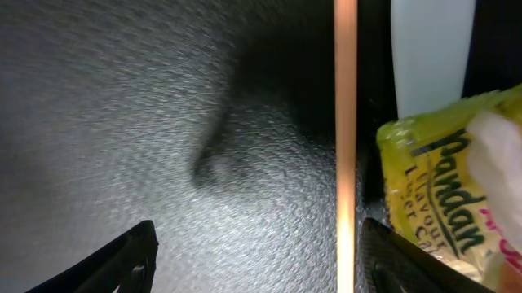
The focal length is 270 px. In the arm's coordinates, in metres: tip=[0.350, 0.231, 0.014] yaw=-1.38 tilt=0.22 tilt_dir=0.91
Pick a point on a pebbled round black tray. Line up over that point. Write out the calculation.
Pebbled round black tray: pixel (114, 97)
Spot straight below the gripper: (265, 213)
Error right in the image: about -0.064 m
Error up in the image: about 0.049 m
Image right, in the arm's axes = (cos(yaw), sin(yaw)) = (cos(-1.38), sin(-1.38)) = (0.190, -0.982)
Image up, in the arm's axes = (-sin(yaw), cos(yaw)) = (0.982, 0.190)
Move = error right * image right + error up * image up = -0.064 * (0.190, -0.982) + 0.049 * (0.982, 0.190) = (0.036, 0.072) m
Target = tip + move = (0.350, 0.231) + (0.036, 0.072) = (0.386, 0.303) m
Distance to move = sqrt(0.036^2 + 0.072^2) = 0.080 m
Already lined up (within 0.02 m)? 0.080 >= 0.02, so no
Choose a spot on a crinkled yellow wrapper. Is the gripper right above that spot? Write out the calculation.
Crinkled yellow wrapper: pixel (444, 179)
Spot straight below the gripper: (265, 213)
Error right in the image: about 0.055 m
Error up in the image: about 0.029 m
Image right, in the arm's axes = (cos(yaw), sin(yaw)) = (cos(-1.38), sin(-1.38)) = (0.190, -0.982)
Image up, in the arm's axes = (-sin(yaw), cos(yaw)) = (0.982, 0.190)
Move = error right * image right + error up * image up = 0.055 * (0.190, -0.982) + 0.029 * (0.982, 0.190) = (0.039, -0.049) m
Target = tip + move = (0.350, 0.231) + (0.039, -0.049) = (0.389, 0.182) m
Distance to move = sqrt(0.039^2 + (-0.049)^2) = 0.063 m
Lined up (within 0.02 m)? 0.063 >= 0.02, so no
